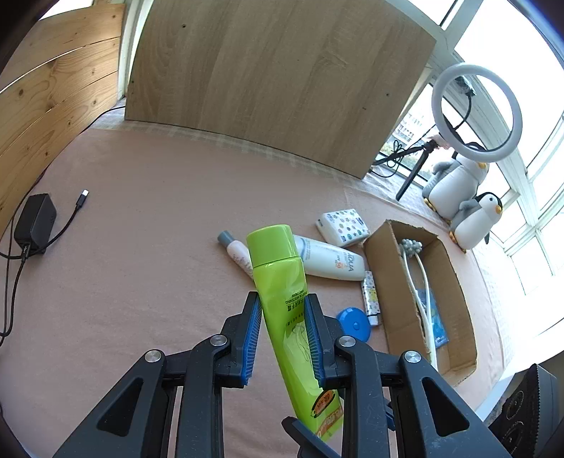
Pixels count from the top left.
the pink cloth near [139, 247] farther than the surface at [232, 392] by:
5 cm
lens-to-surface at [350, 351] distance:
7 cm
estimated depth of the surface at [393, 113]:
41 cm
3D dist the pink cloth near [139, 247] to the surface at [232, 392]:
19 cm
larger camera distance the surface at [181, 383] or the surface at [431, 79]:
The surface at [431, 79]
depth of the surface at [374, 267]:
33 cm
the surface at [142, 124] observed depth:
37 cm
